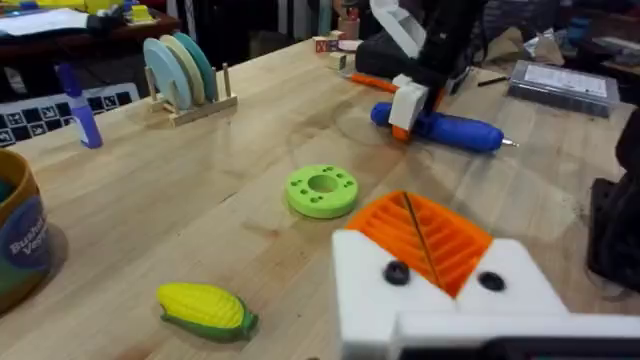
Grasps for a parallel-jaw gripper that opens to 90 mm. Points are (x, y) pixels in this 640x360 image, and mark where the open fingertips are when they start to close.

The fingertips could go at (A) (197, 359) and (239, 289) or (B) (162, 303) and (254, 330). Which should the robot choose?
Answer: A

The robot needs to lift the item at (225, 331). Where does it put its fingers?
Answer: [[153, 340], [254, 295]]

